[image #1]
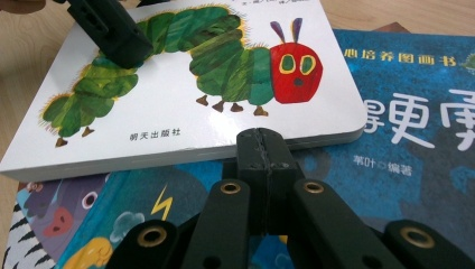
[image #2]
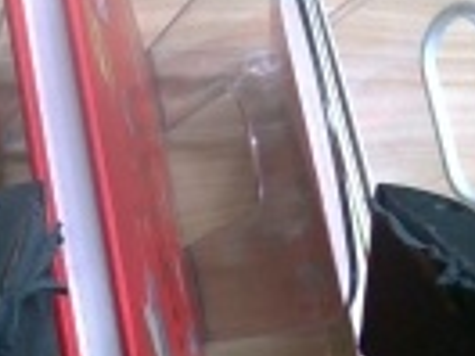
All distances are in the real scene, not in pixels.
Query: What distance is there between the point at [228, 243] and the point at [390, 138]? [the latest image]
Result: 142 mm
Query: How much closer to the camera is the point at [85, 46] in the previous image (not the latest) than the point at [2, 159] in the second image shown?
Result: 138 mm
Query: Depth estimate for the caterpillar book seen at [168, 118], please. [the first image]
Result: 111 mm
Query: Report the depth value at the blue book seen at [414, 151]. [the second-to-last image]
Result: 104 mm
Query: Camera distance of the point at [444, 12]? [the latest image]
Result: 325 mm
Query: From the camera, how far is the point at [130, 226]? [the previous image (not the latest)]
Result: 108 mm
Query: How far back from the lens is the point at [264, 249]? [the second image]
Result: 317 mm
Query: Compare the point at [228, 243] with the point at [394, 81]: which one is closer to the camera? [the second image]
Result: the point at [228, 243]
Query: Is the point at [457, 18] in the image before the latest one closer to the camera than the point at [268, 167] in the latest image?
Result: yes
